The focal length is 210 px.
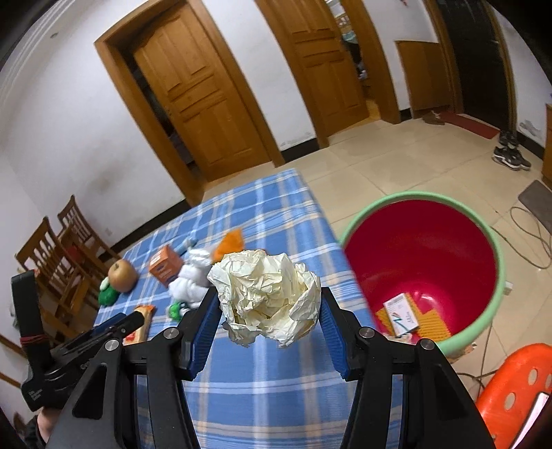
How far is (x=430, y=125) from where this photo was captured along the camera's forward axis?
1425mm

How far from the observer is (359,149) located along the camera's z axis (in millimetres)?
1544

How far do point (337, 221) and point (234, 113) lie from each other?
4.576 feet

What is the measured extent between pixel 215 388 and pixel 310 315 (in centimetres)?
16.2

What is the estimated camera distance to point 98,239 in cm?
157.3

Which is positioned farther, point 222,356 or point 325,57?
point 325,57

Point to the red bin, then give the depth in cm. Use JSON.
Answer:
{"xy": [424, 249], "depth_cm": 31.3}

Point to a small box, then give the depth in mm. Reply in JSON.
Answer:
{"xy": [402, 314], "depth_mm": 347}

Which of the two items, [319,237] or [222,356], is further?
[319,237]

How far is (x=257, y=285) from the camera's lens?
0.325 feet

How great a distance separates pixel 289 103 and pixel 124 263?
1683mm

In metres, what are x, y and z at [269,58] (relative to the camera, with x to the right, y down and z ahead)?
(-0.015, -1.386, 1.241)

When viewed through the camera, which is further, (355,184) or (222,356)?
(355,184)

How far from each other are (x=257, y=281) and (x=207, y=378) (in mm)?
169

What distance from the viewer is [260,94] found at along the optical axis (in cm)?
143.2

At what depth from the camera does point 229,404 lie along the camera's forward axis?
15.8 cm

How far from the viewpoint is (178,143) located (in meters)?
2.164

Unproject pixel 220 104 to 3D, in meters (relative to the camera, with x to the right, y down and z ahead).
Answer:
(-0.466, -1.210, 1.646)

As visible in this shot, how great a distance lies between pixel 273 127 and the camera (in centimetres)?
163.2
